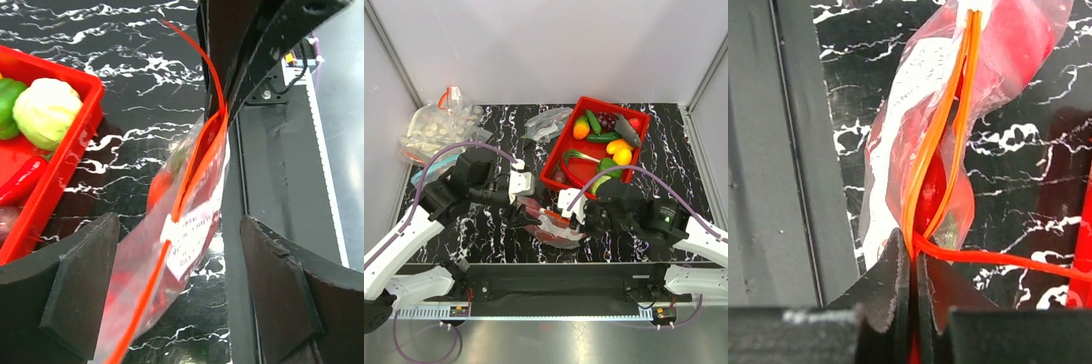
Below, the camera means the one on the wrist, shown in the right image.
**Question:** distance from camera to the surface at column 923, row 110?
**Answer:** 13.9 centimetres

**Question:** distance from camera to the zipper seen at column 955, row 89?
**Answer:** 12.3 centimetres

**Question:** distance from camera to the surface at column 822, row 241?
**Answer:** 37.6 centimetres

